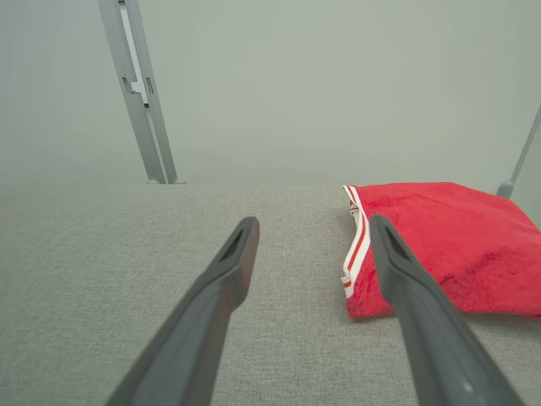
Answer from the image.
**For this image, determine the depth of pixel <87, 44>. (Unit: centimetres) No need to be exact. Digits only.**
65

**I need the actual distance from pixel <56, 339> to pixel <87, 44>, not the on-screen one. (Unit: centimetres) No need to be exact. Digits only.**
67

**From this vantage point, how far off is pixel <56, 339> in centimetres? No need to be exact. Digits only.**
23

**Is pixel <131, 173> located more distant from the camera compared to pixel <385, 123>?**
yep

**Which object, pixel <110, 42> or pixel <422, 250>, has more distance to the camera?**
pixel <110, 42>

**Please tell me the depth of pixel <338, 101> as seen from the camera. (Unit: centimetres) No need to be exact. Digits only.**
67

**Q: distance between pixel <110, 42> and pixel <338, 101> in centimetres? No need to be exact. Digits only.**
53

